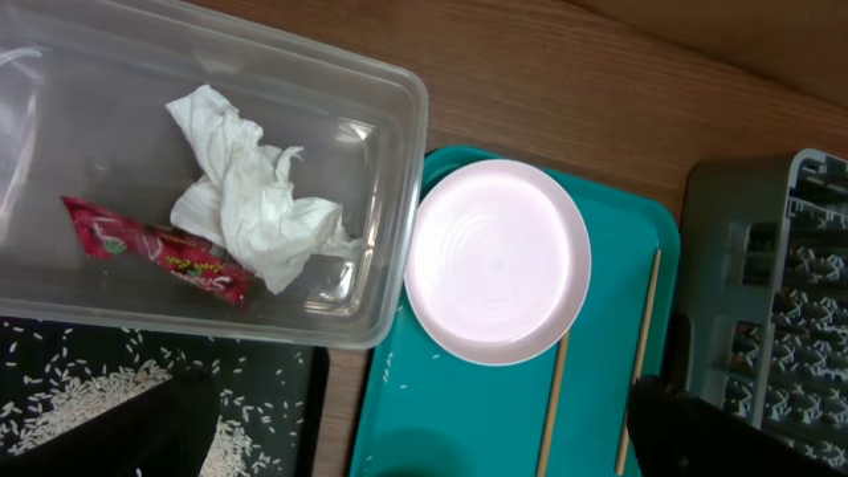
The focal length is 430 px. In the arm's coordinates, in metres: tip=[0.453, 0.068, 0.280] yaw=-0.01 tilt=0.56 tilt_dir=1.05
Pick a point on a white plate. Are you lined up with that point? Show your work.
White plate: pixel (498, 266)
Where the gripper would land: (326, 286)
Error right in the picture ≈ 0.159 m
Error up in the picture ≈ 0.018 m
Picture right, in the arm's axes = (cos(yaw), sin(yaw)) = (cos(-0.01), sin(-0.01)) = (1.000, -0.010)
Picture up, in the arm's axes = (-sin(yaw), cos(yaw)) = (0.010, 1.000)
Move = error right · picture right + error up · picture up = 0.159 · (1.000, -0.010) + 0.018 · (0.010, 1.000) = (0.159, 0.016) m
Target = tip + move = (0.453, 0.068) + (0.159, 0.016) = (0.612, 0.084) m
Length of the move = √(0.159² + 0.016²) = 0.160 m
Lined up (within 0.02 m)? 0.160 ≥ 0.02, so no
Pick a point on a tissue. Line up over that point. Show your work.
Tissue: pixel (236, 207)
Where the gripper would land: (326, 286)
Error right in the picture ≈ -0.066 m
Error up in the picture ≈ 0.060 m
Picture right, in the arm's axes = (cos(yaw), sin(yaw)) = (cos(-0.01), sin(-0.01)) = (1.000, -0.010)
Picture up, in the arm's axes = (-sin(yaw), cos(yaw)) = (0.010, 1.000)
Move = error right · picture right + error up · picture up = -0.066 · (1.000, -0.010) + 0.060 · (0.010, 1.000) = (-0.065, 0.061) m
Target = tip + move = (0.453, 0.068) + (-0.065, 0.061) = (0.388, 0.129) m
Length of the move = √((-0.065)² + 0.061²) = 0.089 m
Lined up already (within 0.02 m)? 0.089 ≥ 0.02, so no
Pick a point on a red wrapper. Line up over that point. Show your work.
Red wrapper: pixel (113, 233)
Where the gripper would land: (326, 286)
Error right in the picture ≈ -0.149 m
Error up in the picture ≈ 0.041 m
Picture right, in the arm's axes = (cos(yaw), sin(yaw)) = (cos(-0.01), sin(-0.01)) = (1.000, -0.010)
Picture up, in the arm's axes = (-sin(yaw), cos(yaw)) = (0.010, 1.000)
Move = error right · picture right + error up · picture up = -0.149 · (1.000, -0.010) + 0.041 · (0.010, 1.000) = (-0.149, 0.042) m
Target = tip + move = (0.453, 0.068) + (-0.149, 0.042) = (0.304, 0.110) m
Length of the move = √((-0.149)² + 0.042²) = 0.155 m
Lined up already (within 0.02 m)? 0.155 ≥ 0.02, so no
